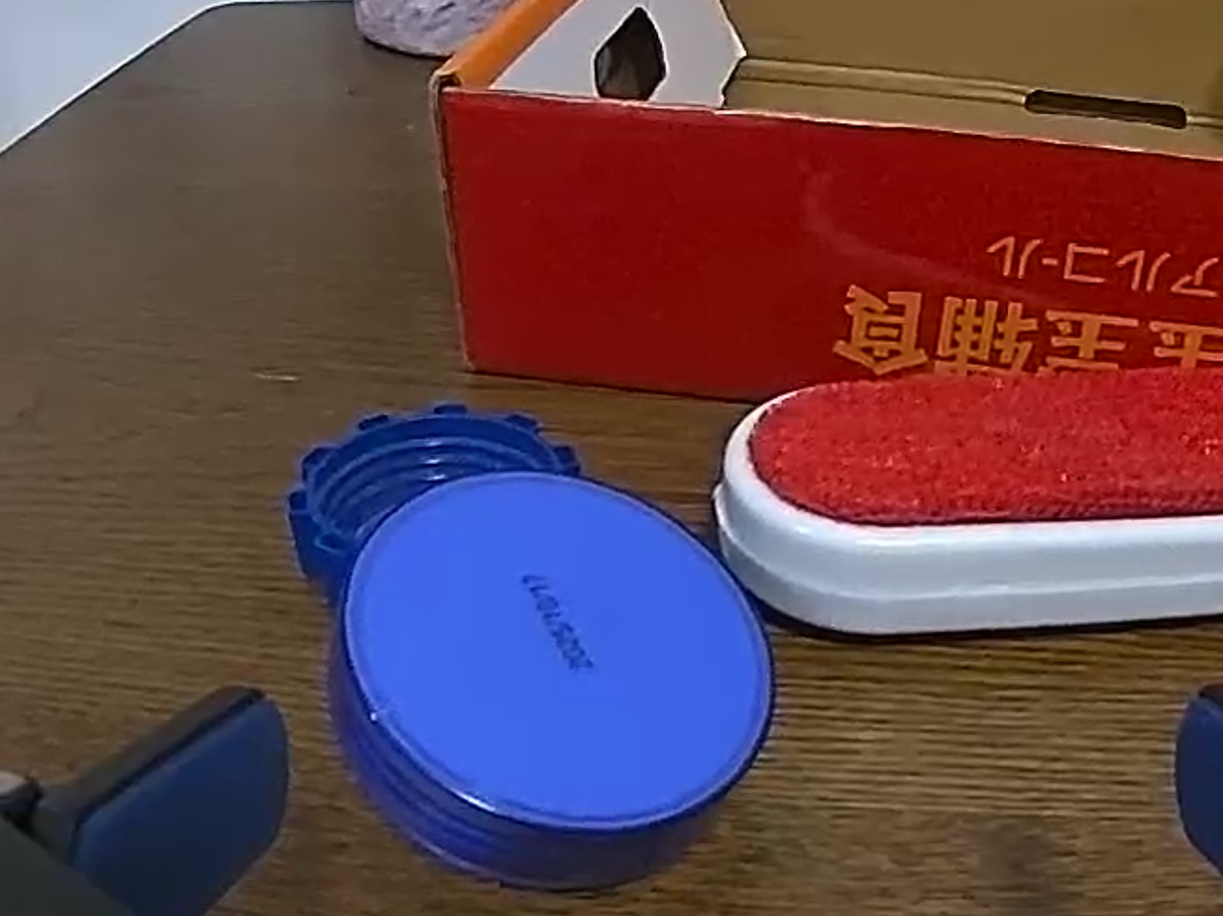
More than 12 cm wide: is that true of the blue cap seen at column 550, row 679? No.
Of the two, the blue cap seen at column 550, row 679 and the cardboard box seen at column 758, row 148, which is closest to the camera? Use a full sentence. Between the cardboard box seen at column 758, row 148 and the blue cap seen at column 550, row 679, the nearer to the camera turns out to be the blue cap.
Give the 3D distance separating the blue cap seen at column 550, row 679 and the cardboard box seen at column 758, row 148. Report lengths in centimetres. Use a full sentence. The cardboard box seen at column 758, row 148 lies at a distance from the blue cap seen at column 550, row 679 of about 12.6 cm.
